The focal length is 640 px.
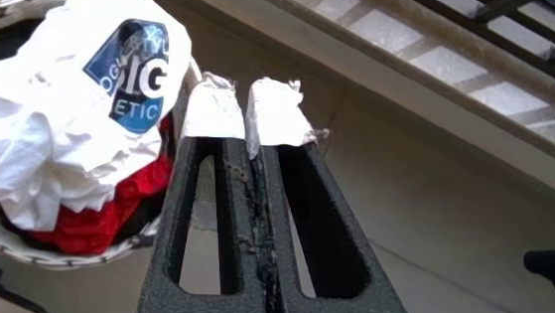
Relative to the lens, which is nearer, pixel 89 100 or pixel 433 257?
pixel 89 100

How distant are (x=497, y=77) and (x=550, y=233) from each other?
1.637 feet

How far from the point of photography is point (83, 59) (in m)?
0.716

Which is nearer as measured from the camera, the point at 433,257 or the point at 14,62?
the point at 14,62

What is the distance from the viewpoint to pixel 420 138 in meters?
1.380

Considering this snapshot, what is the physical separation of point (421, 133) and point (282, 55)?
1.094ft

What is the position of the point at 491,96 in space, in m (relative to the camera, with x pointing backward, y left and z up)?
(-1.101, -0.344, 0.099)

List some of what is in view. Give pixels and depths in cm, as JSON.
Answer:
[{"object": "shirt", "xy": [65, 110], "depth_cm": 70.4}]

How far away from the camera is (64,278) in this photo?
3.872 feet

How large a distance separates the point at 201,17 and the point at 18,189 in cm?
64.1

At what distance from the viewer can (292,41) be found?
3.956 ft

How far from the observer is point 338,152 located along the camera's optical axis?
1.329m

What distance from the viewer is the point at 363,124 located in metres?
1.348

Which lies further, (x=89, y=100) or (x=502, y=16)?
(x=502, y=16)

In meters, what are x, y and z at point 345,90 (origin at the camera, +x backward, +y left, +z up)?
(-1.339, -0.132, 0.135)

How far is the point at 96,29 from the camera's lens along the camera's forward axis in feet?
2.421

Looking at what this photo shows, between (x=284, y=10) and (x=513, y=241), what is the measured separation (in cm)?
74.0

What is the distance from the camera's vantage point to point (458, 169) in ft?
4.591
